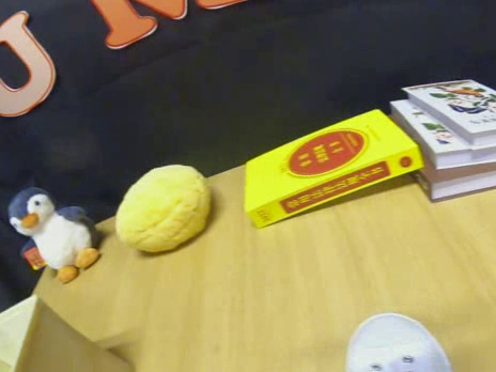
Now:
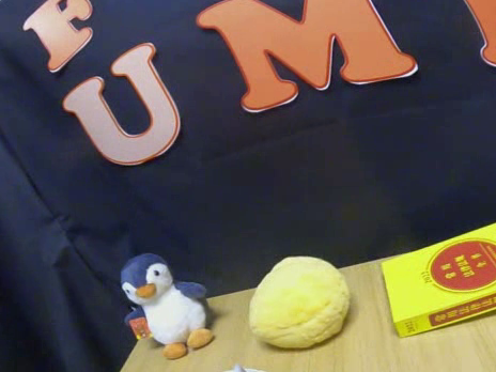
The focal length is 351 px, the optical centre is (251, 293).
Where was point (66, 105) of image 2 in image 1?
out of view
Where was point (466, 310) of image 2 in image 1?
[320, 194]
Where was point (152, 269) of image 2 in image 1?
[32, 200]
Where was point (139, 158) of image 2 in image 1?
[24, 108]
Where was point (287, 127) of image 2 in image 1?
[150, 55]
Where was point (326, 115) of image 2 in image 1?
[187, 39]
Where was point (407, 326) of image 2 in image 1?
[261, 216]
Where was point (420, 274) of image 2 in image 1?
[277, 166]
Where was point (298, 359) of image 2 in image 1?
[166, 262]
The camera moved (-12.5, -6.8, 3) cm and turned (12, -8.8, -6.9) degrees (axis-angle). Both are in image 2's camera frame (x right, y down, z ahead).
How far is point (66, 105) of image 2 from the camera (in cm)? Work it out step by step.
Match in image 1: out of view, so can't triangulate
Estimated depth ≈ 68.2 cm
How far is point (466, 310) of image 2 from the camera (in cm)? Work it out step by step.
Match in image 1: (320, 194)
Lens distortion: too large to triangulate
Estimated depth ≈ 42.3 cm
